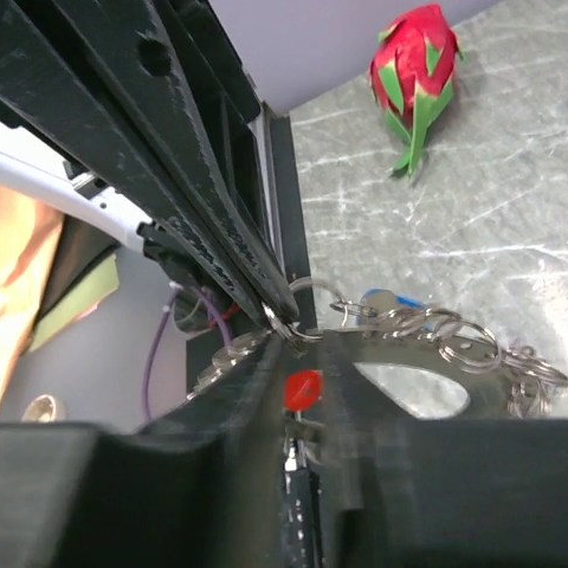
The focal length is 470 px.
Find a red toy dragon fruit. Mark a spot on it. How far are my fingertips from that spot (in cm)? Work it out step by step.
Where the fingertips would meet: pixel (300, 339), depth ≈ 14.9 cm
Red toy dragon fruit: pixel (412, 68), depth ≈ 47.0 cm
Forward = object depth − fingertip depth = 47.0 − 14.9 = 32.1 cm
Right of the fingertips ≈ 10.1 cm
Down from the fingertips ≈ -23.5 cm
Total distance = √(forward² + right² + down²) = √(32.1² + 10.1² + (-23.5)²) = 41.0 cm
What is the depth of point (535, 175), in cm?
43.9
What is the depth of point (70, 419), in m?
0.580
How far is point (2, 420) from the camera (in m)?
0.641
